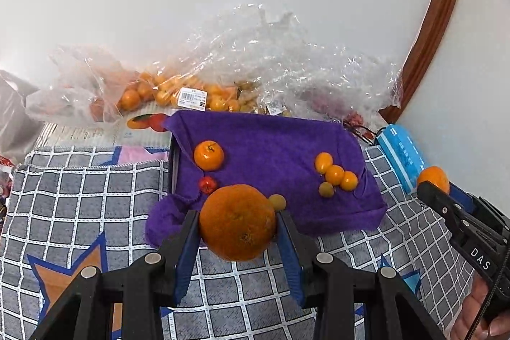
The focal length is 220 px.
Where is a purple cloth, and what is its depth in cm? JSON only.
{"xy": [270, 153], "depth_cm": 36.7}
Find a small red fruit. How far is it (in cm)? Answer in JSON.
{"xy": [204, 183], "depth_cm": 28.3}
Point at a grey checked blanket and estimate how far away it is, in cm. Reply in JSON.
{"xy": [238, 322], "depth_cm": 19.3}
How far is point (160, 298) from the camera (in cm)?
6.3
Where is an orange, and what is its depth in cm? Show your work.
Location: (236, 224)
Endpoints: (198, 222), (275, 222)
Span in the image = 275 - 198 = 77 px
True span ≈ 3.9 cm
Depth = focal length × true span / span in the image = 220 × 3.9 / 77 = 11.1 cm
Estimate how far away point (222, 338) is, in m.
0.18
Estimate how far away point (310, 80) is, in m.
0.37
